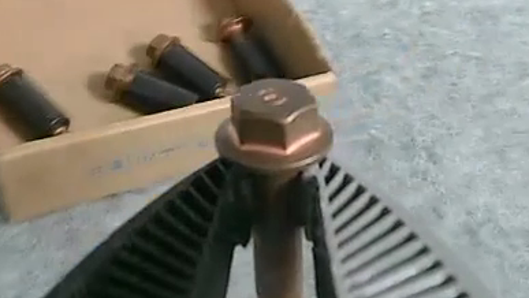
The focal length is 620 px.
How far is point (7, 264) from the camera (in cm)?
25.6
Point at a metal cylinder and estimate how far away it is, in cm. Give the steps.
Location: (36, 115)
Edges: (10, 118), (39, 89)
Apparent size = √((39 - 10)² + (118 - 89)²) = 41 px
Physical size ≈ 1.9 cm
Distance from the camera = focal length · physical size / apparent size = 620 · 1.9 / 41 = 28.7 cm
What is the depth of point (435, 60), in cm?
39.6
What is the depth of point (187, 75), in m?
0.32
